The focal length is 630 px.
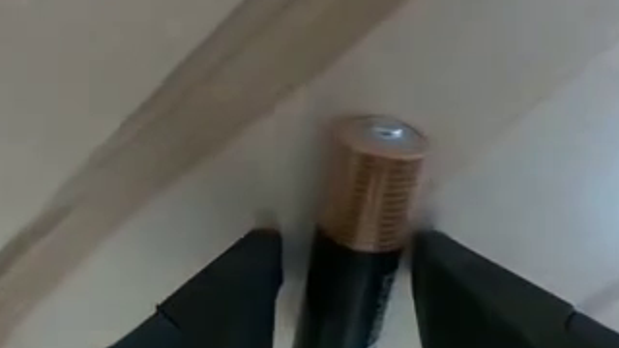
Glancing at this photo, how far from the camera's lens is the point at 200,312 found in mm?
75

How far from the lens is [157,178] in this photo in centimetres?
9.4

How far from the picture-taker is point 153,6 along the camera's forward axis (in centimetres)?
7.9

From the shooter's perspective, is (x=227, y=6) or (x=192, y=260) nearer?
(x=227, y=6)

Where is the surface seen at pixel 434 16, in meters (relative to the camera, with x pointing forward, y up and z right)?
(0.081, 0.020, 0.016)

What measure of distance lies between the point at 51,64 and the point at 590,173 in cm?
7.9

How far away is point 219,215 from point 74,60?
3.2 cm

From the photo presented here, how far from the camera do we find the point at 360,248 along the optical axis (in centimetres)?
9.1

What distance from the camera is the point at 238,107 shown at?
8.7 centimetres

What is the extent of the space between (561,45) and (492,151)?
1.8cm

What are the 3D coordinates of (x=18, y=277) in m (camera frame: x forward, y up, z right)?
(0.104, -0.017, -0.049)

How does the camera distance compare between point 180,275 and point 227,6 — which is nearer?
point 227,6

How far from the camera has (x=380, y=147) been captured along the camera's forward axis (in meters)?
0.086

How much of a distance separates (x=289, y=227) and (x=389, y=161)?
0.072 feet

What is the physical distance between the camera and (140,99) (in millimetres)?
86

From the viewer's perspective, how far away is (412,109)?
0.290ft

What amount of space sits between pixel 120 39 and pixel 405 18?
0.037m

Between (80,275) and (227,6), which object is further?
(80,275)

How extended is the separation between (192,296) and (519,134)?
0.167 ft

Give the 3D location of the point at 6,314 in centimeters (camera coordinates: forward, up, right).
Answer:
(10.8, -2.5, -5.3)

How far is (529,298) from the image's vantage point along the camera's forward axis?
0.264ft
